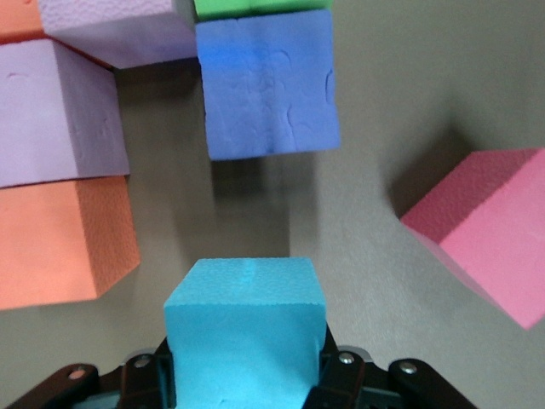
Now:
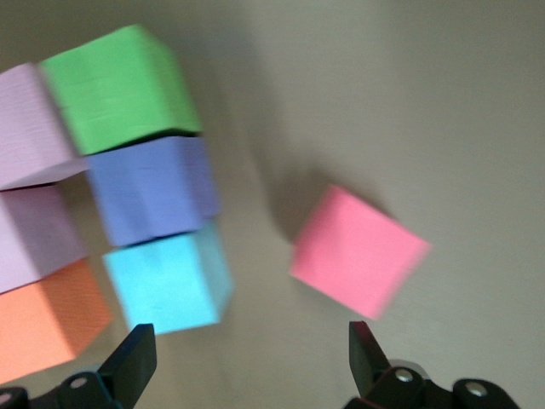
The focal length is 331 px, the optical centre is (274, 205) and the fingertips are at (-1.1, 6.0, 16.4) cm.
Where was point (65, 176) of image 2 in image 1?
[133, 64]
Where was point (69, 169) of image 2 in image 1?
[151, 49]
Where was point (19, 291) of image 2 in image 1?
[47, 187]
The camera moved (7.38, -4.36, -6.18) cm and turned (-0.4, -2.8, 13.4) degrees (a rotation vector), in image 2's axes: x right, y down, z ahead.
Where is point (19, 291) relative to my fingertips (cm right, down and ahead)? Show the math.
Match in image 1: (47, 187)
Lens distortion: small
Corrected for the turn = (47, 187) rotated by (0.4, 2.8, -13.4) degrees = (72, 235)
Parallax in y = 235 - 291 = -56 px
Pixels from centre = 235 - 205 = 30 px
Depth = (focal length * move down - pixels from centre * move ahead) / parallax = (331 * (-4.36) - 30 * (-6.18)) / (-56) = (-1443.16 - (-185.4)) / (-56) = -1257.76 / (-56) = 22.5 cm
Right of the camera: about -17.6 cm
Down from the camera: about 5.9 cm
From the fingertips = (right, down, depth) - fingertips = (-17.6, 5.9, 22.5) - (-1.1, 6.0, 16.4) = (-16.5, -0.1, 6.1) cm
Would the fingertips close on that exact spot? no
